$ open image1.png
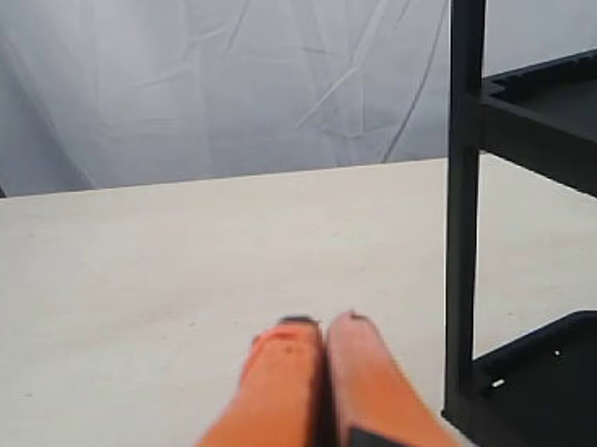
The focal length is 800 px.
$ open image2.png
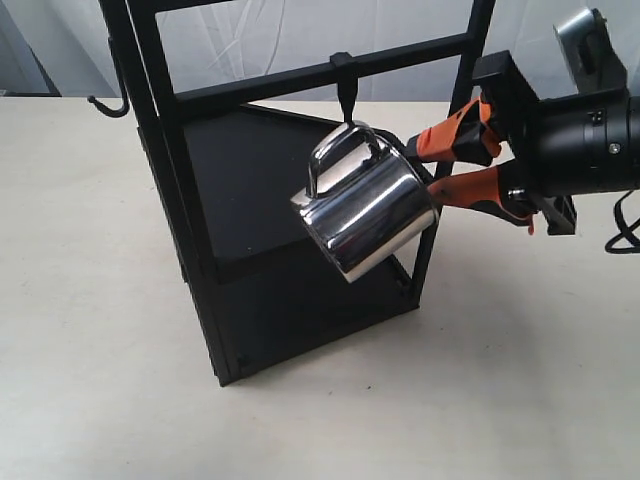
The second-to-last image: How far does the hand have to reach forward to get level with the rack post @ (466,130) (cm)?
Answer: 22.8 centimeters
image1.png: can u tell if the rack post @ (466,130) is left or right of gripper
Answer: right
